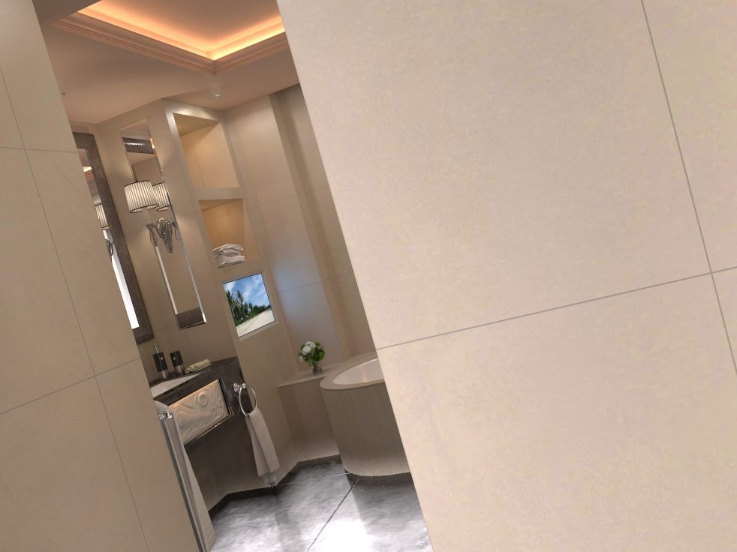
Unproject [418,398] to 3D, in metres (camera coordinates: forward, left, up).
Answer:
(0.92, -0.07, -0.17)

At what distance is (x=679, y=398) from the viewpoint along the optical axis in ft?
2.69

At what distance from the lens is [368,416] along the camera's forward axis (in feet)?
12.4

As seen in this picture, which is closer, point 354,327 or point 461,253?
point 461,253

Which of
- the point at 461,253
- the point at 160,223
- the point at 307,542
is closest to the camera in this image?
the point at 461,253

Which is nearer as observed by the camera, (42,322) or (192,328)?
(42,322)

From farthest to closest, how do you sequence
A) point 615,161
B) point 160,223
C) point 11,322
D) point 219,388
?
point 160,223
point 219,388
point 11,322
point 615,161

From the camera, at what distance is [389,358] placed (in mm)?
923

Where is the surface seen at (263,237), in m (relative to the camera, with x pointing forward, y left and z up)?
(4.82, 0.76, 0.28)

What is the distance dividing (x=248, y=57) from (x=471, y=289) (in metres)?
3.33

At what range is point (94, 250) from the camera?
193 cm

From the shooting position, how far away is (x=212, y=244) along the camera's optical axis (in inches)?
191

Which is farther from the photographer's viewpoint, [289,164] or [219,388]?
[289,164]

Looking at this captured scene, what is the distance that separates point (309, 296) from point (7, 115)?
123 inches

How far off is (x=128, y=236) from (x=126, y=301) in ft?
1.50

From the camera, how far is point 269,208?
4775mm

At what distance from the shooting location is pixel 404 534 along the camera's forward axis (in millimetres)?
2992

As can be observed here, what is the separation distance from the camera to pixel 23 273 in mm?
1668

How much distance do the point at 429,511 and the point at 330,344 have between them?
3857 mm

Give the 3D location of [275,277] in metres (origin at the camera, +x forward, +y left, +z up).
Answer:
(4.83, 0.67, -0.01)

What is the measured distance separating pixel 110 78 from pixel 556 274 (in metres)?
3.24

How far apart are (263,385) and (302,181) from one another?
1498 millimetres

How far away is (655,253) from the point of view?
81 cm
